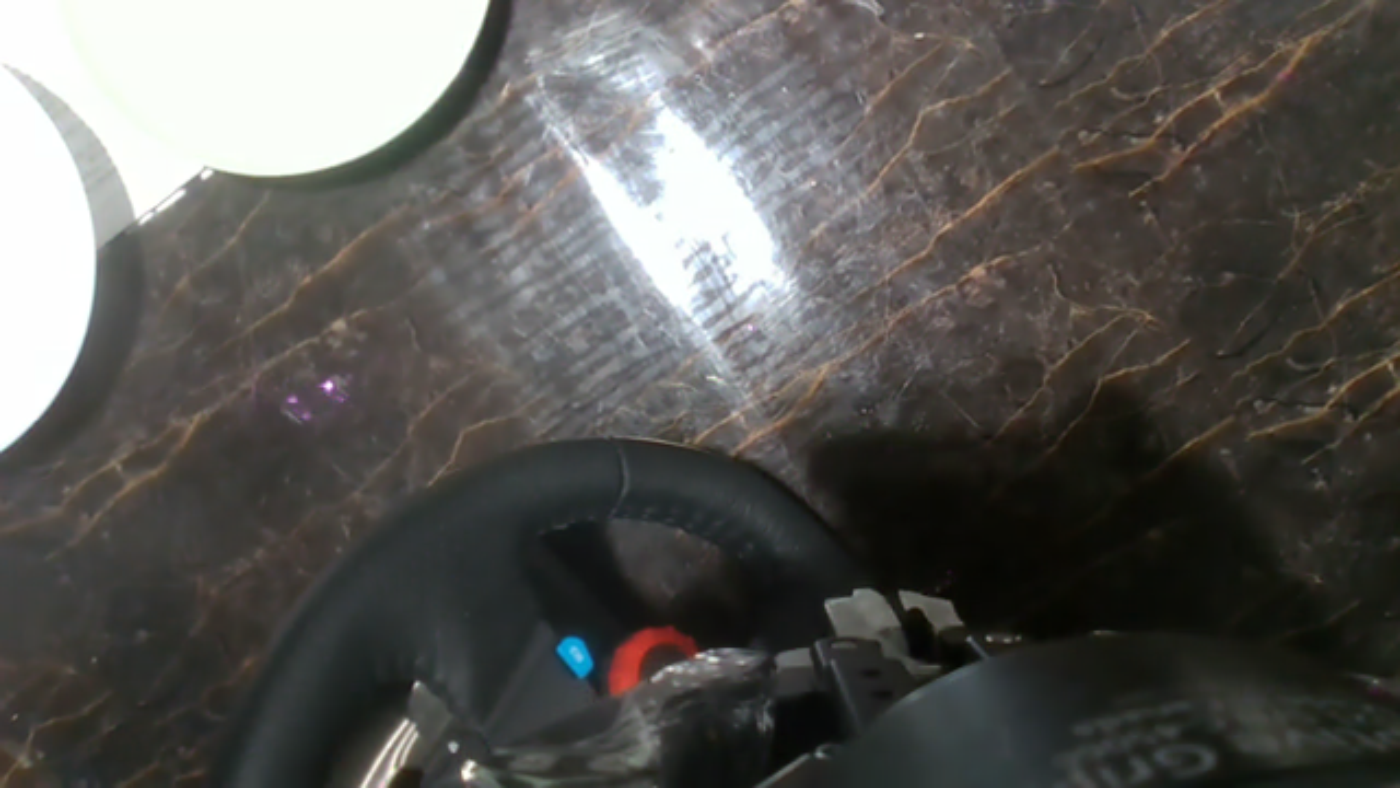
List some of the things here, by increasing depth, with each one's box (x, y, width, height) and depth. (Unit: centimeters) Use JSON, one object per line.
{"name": "black steering wheel", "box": [210, 440, 661, 348], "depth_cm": 29.6}
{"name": "white round plate", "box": [0, 68, 96, 383], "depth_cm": 43.9}
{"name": "white round plate", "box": [61, 0, 427, 177], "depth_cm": 44.9}

